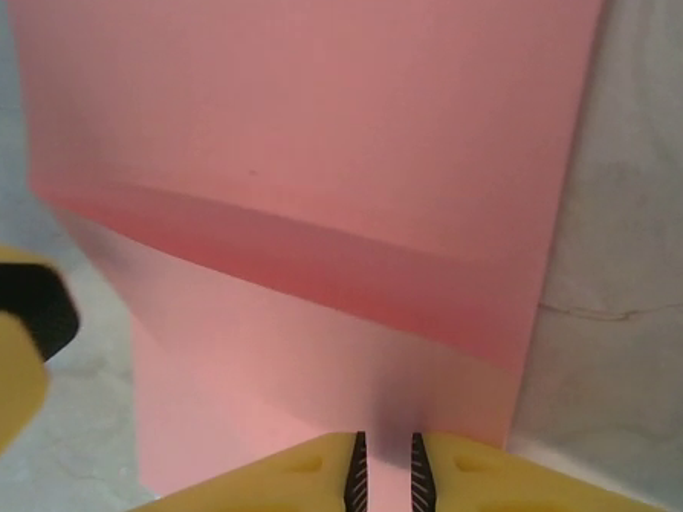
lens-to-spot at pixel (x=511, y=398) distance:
0.098 metres.
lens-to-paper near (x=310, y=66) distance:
0.099 metres.
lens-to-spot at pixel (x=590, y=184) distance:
0.080 metres.
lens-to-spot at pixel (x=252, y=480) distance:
0.075 metres.
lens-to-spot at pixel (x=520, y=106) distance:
0.082 metres.
